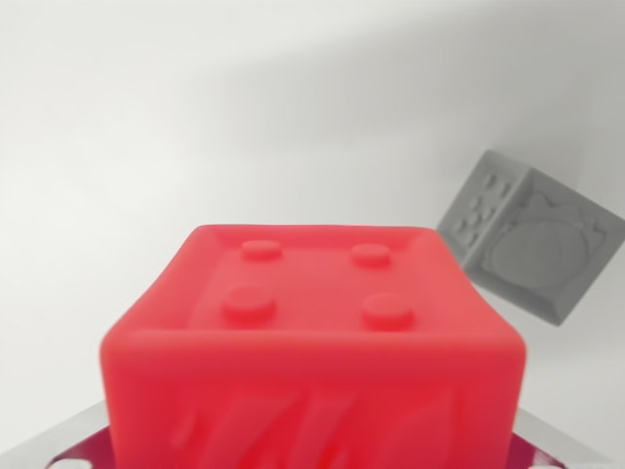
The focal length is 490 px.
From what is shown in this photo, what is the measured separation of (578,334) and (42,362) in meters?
0.308

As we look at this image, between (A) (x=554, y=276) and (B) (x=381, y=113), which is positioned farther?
(B) (x=381, y=113)

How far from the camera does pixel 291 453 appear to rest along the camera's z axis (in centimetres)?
7.0

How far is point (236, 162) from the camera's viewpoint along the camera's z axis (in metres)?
0.255

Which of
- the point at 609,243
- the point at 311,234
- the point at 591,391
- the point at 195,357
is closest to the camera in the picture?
the point at 195,357

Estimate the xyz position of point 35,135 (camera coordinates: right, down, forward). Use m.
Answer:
(-0.144, -0.051, 0.252)

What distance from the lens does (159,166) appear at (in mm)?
256

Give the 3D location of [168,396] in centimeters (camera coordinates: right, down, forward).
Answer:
(-2.1, 2.2, 6.7)

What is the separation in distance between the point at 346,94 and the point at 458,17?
0.062 meters

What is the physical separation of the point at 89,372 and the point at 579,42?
315 mm

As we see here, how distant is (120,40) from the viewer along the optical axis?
9.37 inches

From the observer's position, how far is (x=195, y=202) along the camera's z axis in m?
0.261

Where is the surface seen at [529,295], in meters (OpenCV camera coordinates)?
(0.092, 0.026, 0.218)

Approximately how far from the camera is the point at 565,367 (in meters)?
0.286

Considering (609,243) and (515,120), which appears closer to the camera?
(609,243)

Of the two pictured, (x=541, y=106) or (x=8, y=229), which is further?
(x=8, y=229)

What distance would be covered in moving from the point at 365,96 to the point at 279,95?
0.139 feet

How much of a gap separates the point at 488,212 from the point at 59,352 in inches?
9.77

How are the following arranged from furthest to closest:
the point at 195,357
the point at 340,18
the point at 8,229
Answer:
the point at 8,229, the point at 340,18, the point at 195,357

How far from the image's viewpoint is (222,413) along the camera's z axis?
2.68 inches

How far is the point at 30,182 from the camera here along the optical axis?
25.9cm

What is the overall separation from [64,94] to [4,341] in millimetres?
148

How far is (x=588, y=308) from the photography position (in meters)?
0.275
